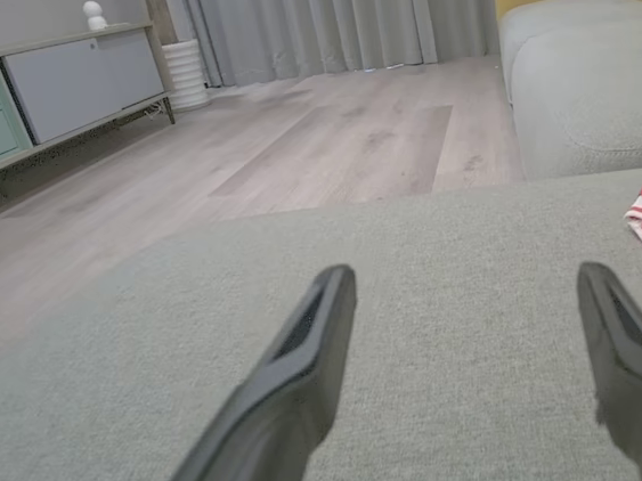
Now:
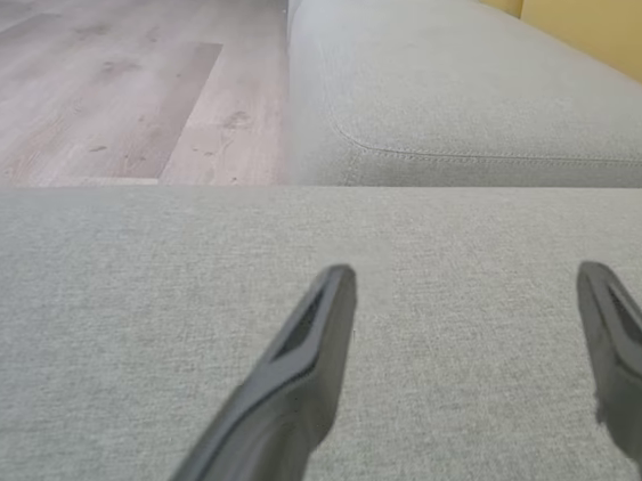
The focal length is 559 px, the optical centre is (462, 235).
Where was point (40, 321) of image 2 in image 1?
[440, 245]
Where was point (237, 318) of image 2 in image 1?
[547, 235]
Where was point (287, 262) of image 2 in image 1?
[568, 208]
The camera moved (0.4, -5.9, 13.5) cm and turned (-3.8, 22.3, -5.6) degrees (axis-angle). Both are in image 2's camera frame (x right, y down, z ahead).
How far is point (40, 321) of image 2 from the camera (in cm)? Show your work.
Same point in image 1: (440, 245)
Lens distortion: too large to triangulate
Estimated depth ≈ 20.7 cm
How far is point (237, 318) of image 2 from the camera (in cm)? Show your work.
Same point in image 1: (547, 235)
Lens distortion: small
With the camera's turn undone = (547, 235) rotated by (3.8, -22.3, 5.6) degrees = (328, 195)
Disparity in y = 195 - 318 = -123 px
Pixels from centre = 195 - 235 = -40 px
Depth = (focal length * move down - pixels from centre * move ahead) / disparity = (559 * (-5.9) - (-40) * 13.5) / (-123) = (-3298.1 - (-540)) / (-123) = -2758.1 / (-123) = 22.4 cm
